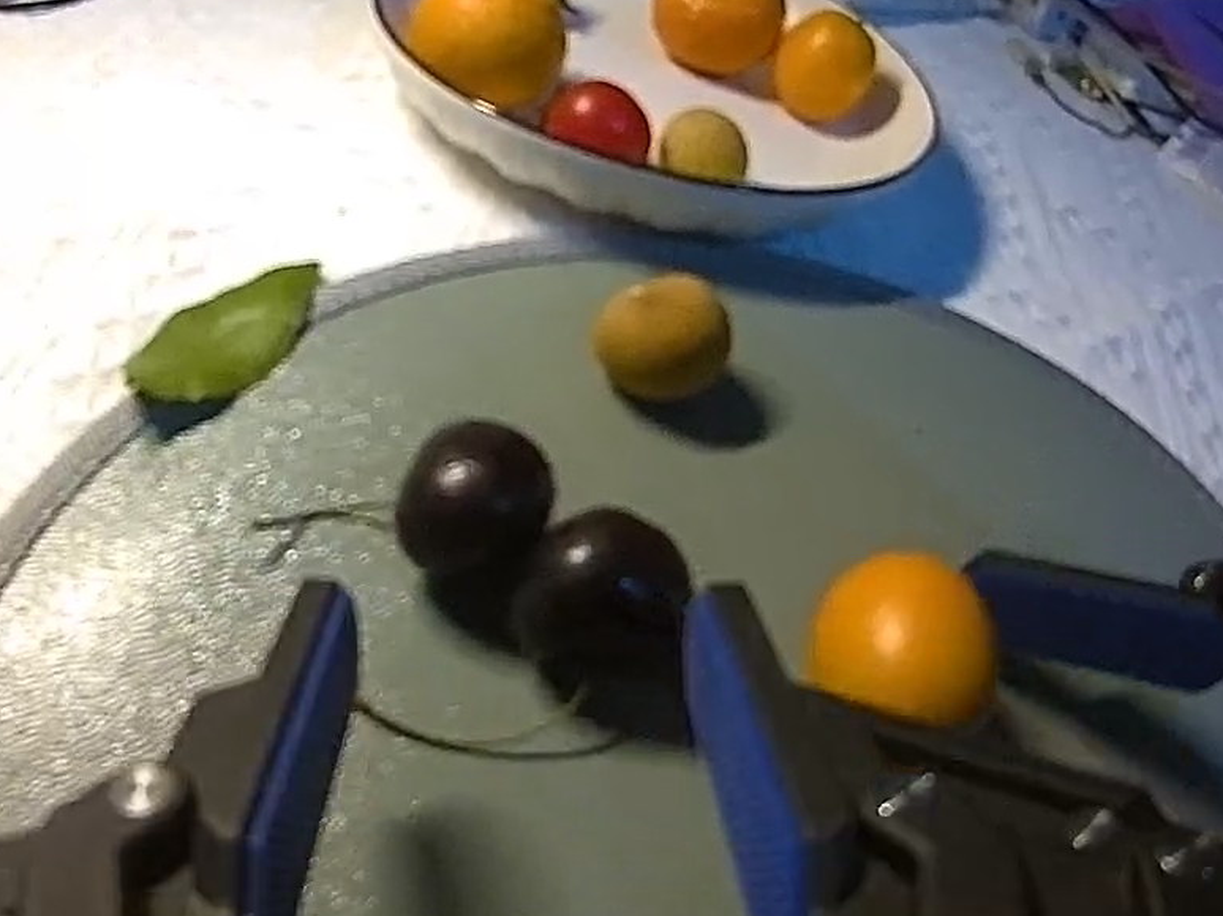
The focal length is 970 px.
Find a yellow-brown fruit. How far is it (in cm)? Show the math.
Position in the image: (662, 337)
Opposite edges: (596, 362), (730, 317)
Span in the image = sqrt((730 - 596)**2 + (362 - 317)**2) = 141 px
True span ~ 2.9 cm
Distance from the camera = focal length * true span / span in the image = 970 * 2.9 / 141 = 20.0 cm
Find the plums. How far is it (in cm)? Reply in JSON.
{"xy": [525, 525], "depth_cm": 15.4}
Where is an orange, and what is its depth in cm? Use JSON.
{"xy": [901, 635], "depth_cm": 13.9}
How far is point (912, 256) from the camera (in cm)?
26.8
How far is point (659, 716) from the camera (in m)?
0.153
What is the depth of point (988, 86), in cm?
37.0
